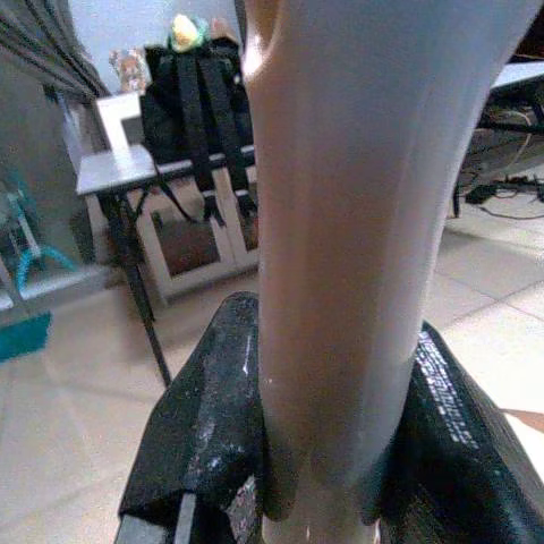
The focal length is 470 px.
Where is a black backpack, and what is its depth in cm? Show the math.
Pixel: (195, 104)
Edges: (187, 52), (208, 218)
Size in pixels = √((208 − 187)² + (218 − 52)²) = 167 px
True size ≈ 34.1 cm
Depth = focal length × true size ÷ size in pixels = 470 × 34.1 ÷ 167 = 96.0 cm
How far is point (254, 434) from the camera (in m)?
0.062
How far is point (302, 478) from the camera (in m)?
0.063
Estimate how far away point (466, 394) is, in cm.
6.3
